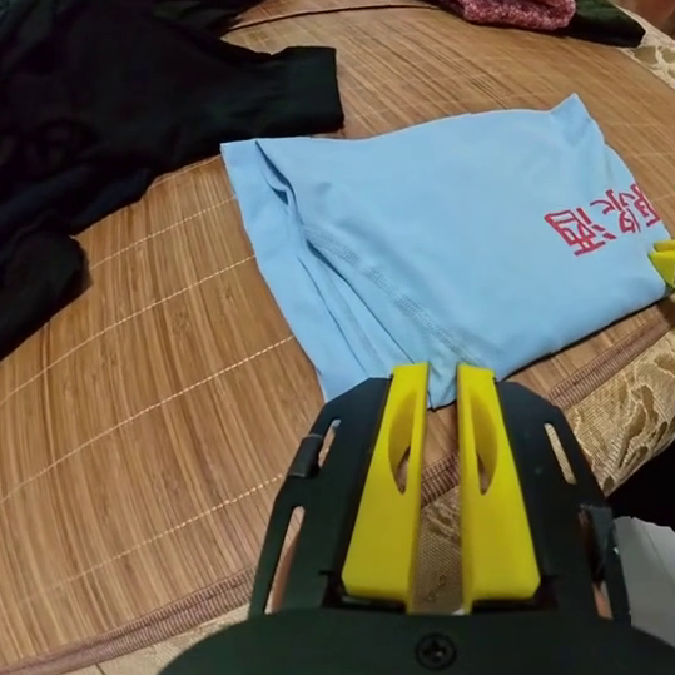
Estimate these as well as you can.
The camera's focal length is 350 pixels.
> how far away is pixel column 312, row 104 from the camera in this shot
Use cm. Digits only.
36.0
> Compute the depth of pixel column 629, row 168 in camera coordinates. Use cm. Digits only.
32.1
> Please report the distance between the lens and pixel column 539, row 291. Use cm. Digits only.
22.2
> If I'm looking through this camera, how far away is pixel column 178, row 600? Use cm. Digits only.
16.9
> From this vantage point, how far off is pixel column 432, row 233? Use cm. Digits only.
24.9
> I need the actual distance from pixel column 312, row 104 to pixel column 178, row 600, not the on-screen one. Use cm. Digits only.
45.6
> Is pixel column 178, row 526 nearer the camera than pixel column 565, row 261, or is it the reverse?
pixel column 178, row 526
